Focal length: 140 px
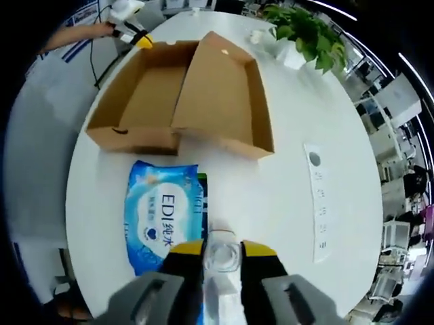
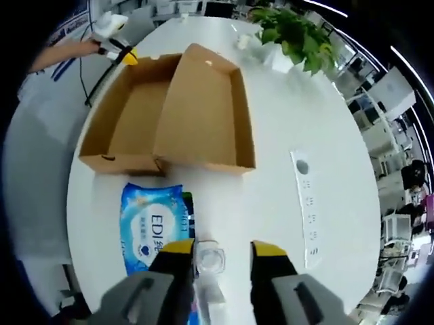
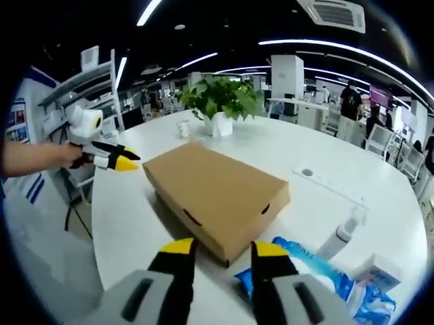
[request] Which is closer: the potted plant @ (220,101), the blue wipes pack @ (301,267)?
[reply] Of the two, the potted plant @ (220,101) and the blue wipes pack @ (301,267), the one nearest the camera is the blue wipes pack.
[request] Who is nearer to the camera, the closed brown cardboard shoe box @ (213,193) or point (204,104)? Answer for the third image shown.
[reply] Measured from the camera, the closer of the closed brown cardboard shoe box @ (213,193) and point (204,104) is the closed brown cardboard shoe box @ (213,193).
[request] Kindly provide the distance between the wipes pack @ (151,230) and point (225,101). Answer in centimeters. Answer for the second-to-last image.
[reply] The estimated distance from point (225,101) to the wipes pack @ (151,230) is 29.6cm.
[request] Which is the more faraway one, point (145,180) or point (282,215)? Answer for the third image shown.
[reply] Checking point (145,180) against point (282,215), the farther from the camera turns out to be point (145,180).
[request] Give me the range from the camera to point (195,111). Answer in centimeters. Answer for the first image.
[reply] The distance from the camera to point (195,111) is 18.4cm.
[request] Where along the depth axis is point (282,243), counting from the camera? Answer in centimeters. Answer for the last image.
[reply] Along the camera's viewing axis, point (282,243) is 18.9cm out.
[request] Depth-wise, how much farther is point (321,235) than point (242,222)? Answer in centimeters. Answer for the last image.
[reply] The offset in depth of point (321,235) relative to point (242,222) is 5.1cm.
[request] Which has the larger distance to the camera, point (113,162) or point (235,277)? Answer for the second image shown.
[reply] From the camera's viewpoint, the farther of point (113,162) and point (235,277) is point (235,277).
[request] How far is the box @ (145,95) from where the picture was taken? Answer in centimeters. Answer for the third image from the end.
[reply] From the lens, the box @ (145,95) is about 26.1cm away.
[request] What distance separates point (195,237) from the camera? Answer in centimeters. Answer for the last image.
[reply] Point (195,237) appears at a camera distance of 24.9cm.
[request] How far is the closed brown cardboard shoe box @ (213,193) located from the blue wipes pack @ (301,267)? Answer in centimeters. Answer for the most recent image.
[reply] The distance of the closed brown cardboard shoe box @ (213,193) from the blue wipes pack @ (301,267) is about 17.9cm.
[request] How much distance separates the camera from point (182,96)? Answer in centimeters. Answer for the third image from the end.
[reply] Looking through the camera, point (182,96) is about 17.2cm away.
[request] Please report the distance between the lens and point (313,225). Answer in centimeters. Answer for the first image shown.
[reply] The distance from the camera to point (313,225) is 25.7cm.
